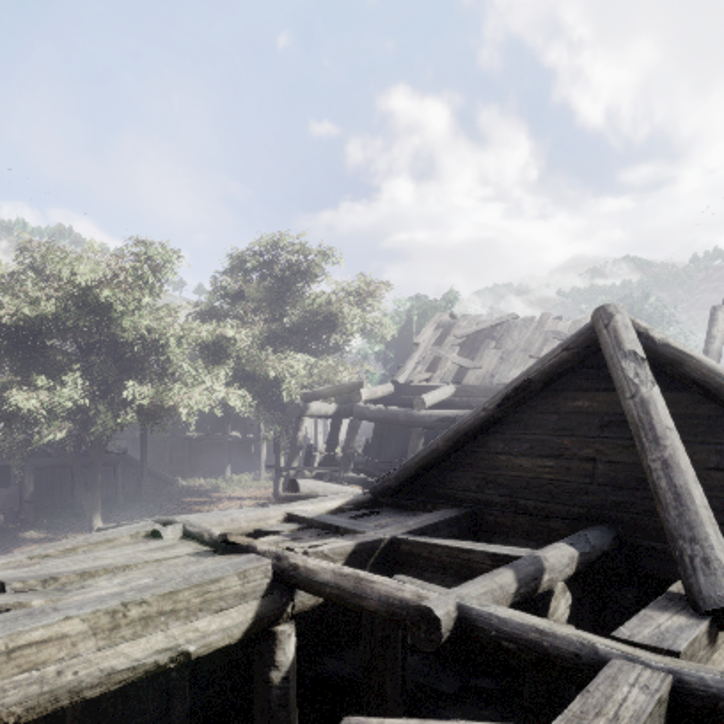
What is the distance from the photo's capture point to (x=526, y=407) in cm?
973

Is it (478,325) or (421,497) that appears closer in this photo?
(421,497)

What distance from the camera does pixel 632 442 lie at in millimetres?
8663

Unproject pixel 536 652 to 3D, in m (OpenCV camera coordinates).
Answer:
(1.43, 2.43, 4.66)

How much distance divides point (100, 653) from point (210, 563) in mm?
1907

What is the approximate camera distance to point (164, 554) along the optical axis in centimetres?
686

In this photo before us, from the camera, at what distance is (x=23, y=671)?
4.23 m

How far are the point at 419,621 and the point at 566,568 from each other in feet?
8.68

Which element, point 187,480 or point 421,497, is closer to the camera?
point 421,497

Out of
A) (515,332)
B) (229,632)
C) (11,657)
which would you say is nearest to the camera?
(11,657)

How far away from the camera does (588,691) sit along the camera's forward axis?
3.79m

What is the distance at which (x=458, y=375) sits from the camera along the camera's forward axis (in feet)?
67.6

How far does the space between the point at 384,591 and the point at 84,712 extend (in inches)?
198

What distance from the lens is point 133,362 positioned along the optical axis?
21033mm

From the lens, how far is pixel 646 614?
17.0 ft

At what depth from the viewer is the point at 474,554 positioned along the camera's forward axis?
719 centimetres

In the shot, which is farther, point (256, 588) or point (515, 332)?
point (515, 332)

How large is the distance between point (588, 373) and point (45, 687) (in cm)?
820

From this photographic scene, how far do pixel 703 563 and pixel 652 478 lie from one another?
1.14m

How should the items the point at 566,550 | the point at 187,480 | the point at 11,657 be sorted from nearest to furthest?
the point at 11,657 → the point at 566,550 → the point at 187,480

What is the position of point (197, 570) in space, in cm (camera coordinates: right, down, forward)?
(-184, 235, 595)

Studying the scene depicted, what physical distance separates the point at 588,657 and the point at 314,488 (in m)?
9.26

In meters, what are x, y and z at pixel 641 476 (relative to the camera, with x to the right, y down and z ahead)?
(3.95, 1.71, 8.54)
